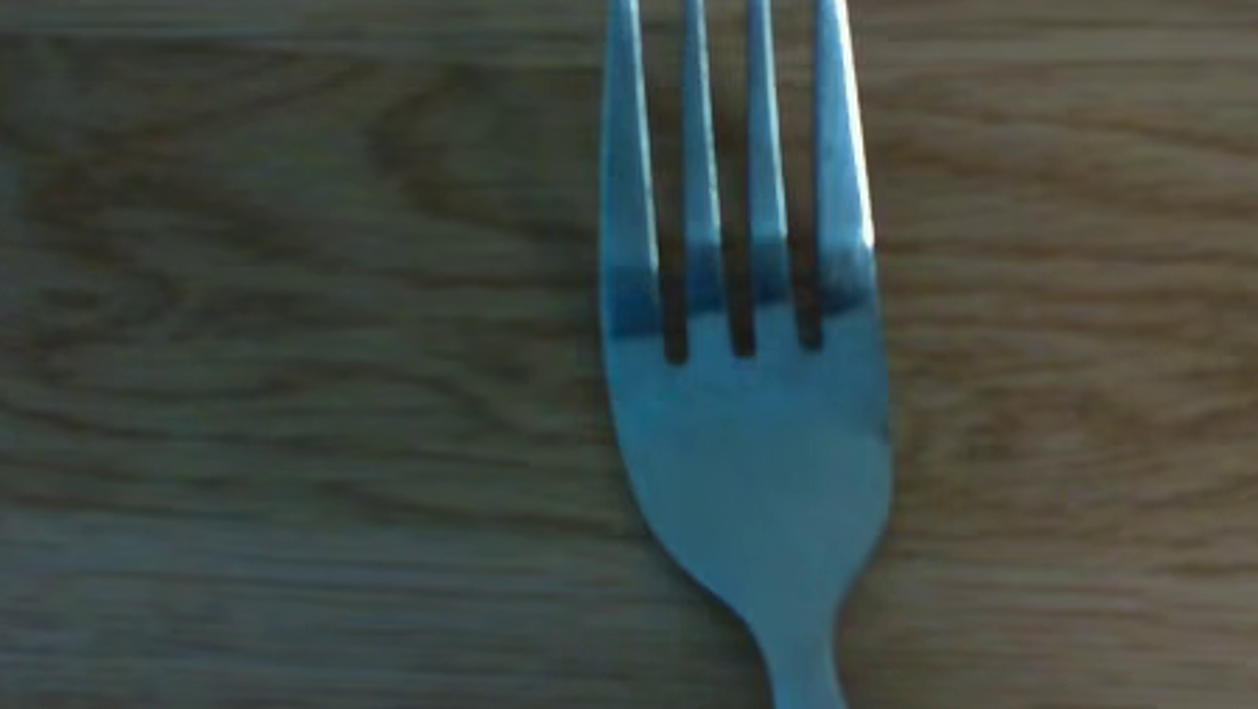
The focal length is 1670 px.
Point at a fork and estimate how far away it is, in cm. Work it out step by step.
Location: (755, 458)
Endpoints: (647, 518), (889, 493)
Apparent size = sqrt((889 - 647)**2 + (518 - 493)**2) = 243 px
Physical size ~ 2.4 cm
Depth = focal length * physical size / apparent size = 1670 * 2.4 / 243 = 16.5 cm
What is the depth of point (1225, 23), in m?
0.184
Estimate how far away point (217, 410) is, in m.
0.167
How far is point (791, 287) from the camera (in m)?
0.170
